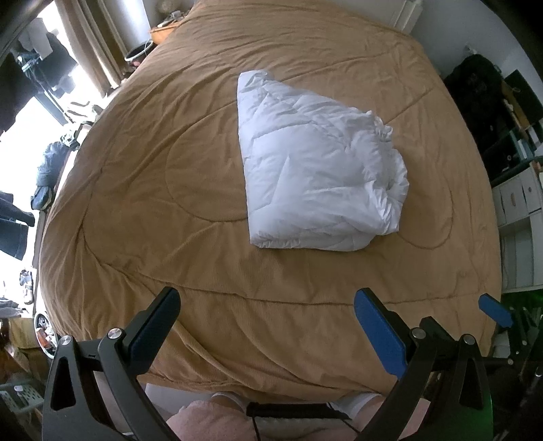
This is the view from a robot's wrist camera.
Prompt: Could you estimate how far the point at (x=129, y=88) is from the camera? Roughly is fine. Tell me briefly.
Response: Maybe 595 mm.

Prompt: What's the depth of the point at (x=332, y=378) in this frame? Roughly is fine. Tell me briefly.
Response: Estimated at 418 mm.

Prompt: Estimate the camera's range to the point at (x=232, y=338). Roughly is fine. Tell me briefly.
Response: It's about 461 mm away.

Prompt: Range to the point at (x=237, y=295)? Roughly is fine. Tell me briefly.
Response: The camera is 488 mm from the point at (x=237, y=295).

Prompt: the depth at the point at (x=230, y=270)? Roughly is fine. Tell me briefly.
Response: 498 mm, roughly.

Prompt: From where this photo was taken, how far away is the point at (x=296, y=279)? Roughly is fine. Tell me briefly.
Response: The point at (x=296, y=279) sits about 496 mm away.

